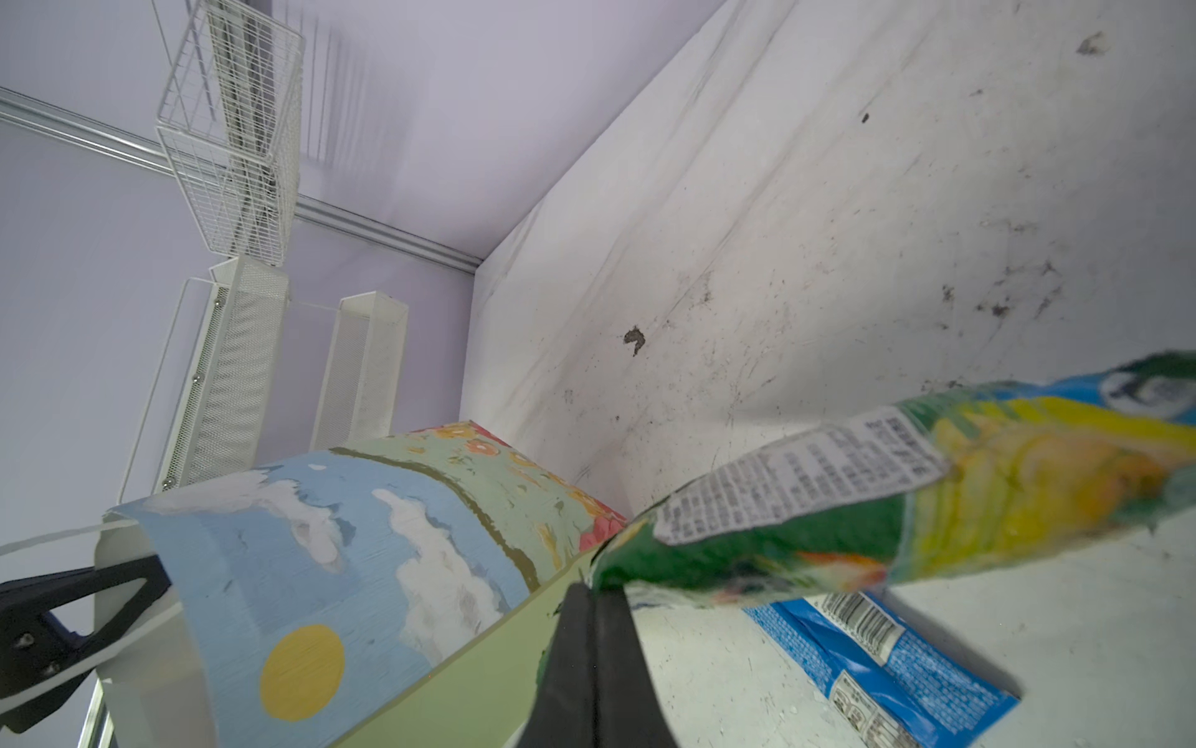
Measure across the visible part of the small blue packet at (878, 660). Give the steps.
True size ≈ 5.0 cm
Edges: (841, 713), (905, 623)
Size in the image = √((905 − 841)² + (713 − 623)²) = 110 px
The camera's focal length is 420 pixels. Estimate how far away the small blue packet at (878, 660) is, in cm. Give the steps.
Depth = focal length × true size / size in the image = 420 × 5.0 / 110 = 19.1 cm
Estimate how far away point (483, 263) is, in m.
0.854
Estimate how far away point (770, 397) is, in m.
0.276
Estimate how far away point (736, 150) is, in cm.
33.9
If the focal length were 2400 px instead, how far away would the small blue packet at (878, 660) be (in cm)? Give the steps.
Depth = focal length × true size / size in the image = 2400 × 5.0 / 110 = 109.1 cm
